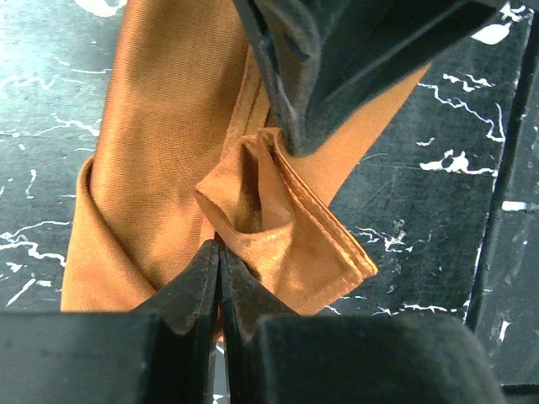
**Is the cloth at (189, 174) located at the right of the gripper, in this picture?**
no

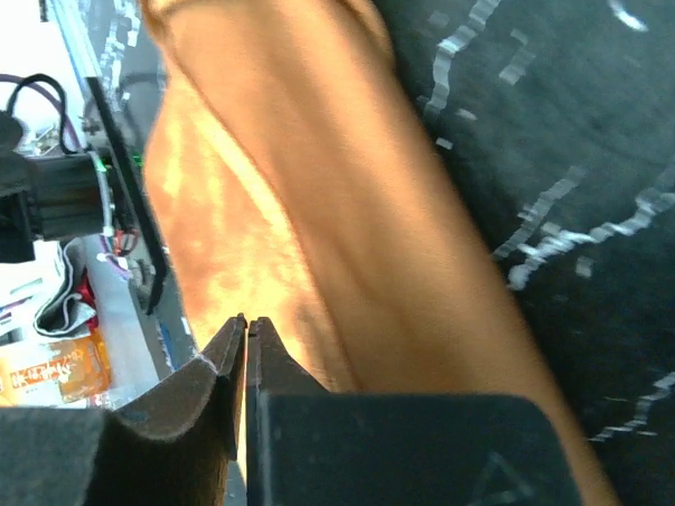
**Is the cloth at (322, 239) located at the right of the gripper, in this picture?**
yes

